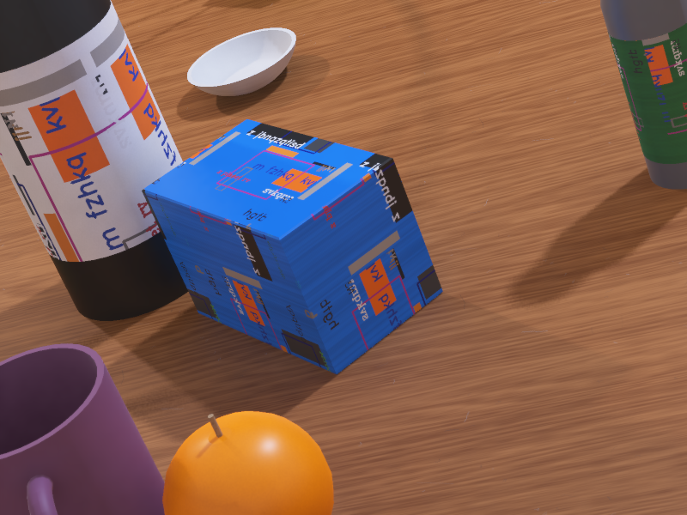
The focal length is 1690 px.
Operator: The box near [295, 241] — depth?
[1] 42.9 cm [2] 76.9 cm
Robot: 2
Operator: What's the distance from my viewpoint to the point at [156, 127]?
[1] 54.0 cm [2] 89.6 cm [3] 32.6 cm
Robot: 2
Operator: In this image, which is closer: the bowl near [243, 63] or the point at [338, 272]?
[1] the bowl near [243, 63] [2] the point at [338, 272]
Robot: 2
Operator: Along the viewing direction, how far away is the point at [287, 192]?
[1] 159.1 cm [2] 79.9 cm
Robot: 2
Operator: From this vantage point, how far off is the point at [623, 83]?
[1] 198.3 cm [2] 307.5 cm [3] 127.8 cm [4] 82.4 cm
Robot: 4
